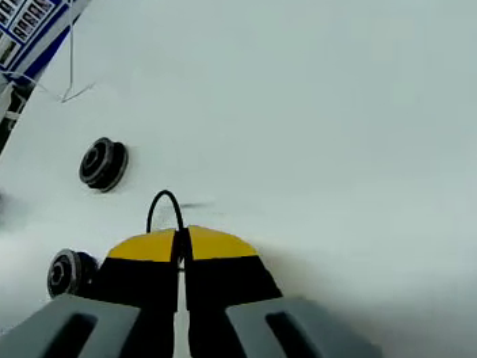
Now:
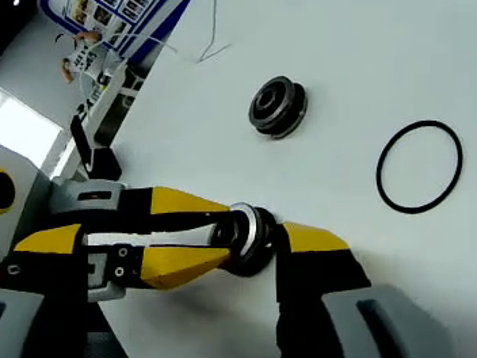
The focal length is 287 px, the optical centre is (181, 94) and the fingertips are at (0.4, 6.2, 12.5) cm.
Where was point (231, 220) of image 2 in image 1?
[59, 263]
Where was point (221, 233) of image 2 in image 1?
[53, 274]
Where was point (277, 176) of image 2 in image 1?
[94, 226]
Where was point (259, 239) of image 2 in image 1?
[80, 278]
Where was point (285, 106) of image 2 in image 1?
[104, 165]
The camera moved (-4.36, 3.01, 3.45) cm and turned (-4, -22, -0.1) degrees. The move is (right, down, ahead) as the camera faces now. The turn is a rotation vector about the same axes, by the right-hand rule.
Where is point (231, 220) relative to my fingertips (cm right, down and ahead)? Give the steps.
Match in image 1: (59, 263)
Lens distortion: too large to triangulate
Depth ≈ 14.7 cm
Right of the camera ≈ 2.7 cm
Down from the camera ≈ 7.0 cm
From the fingertips = (right, down, depth) − fingertips = (2.7, 7.0, 14.7) − (0.4, 6.2, 12.5) = (2.3, 0.8, 2.2) cm
Between the fingers? no
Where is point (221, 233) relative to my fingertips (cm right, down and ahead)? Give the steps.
Match in image 1: (53, 274)
Lens distortion: too large to triangulate
Depth ≈ 14.8 cm
Right of the camera ≈ 2.3 cm
Down from the camera ≈ 7.9 cm
From the fingertips = (right, down, depth) − fingertips = (2.3, 7.9, 14.8) − (0.4, 6.2, 12.5) = (1.9, 1.7, 2.3) cm
Between the fingers? no
